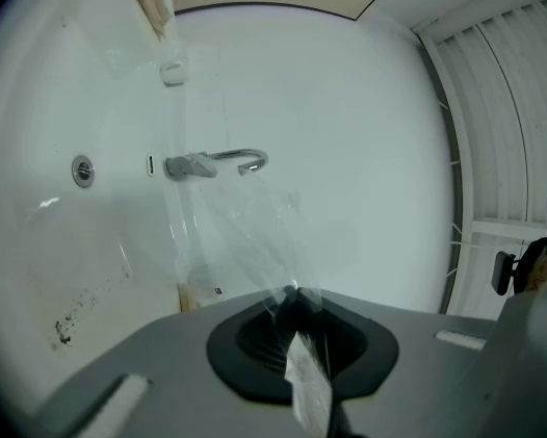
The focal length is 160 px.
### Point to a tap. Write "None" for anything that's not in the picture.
[197, 166]

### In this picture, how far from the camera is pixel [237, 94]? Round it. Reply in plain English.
Pixel [237, 94] sits about 43 centimeters away.

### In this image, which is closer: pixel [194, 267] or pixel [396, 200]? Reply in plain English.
It's pixel [194, 267].

